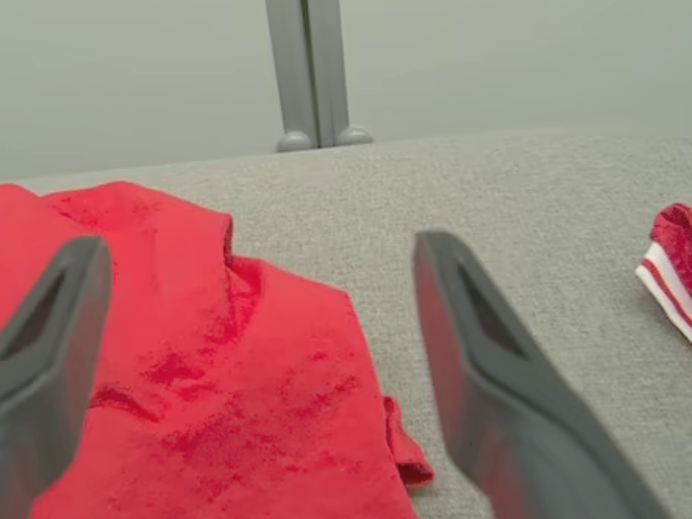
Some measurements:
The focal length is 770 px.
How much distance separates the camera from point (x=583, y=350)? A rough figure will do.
Maybe 32 centimetres.
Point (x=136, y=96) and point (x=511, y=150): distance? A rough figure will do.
That's roughly 50 centimetres.
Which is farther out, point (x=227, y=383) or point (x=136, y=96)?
Point (x=136, y=96) is further.
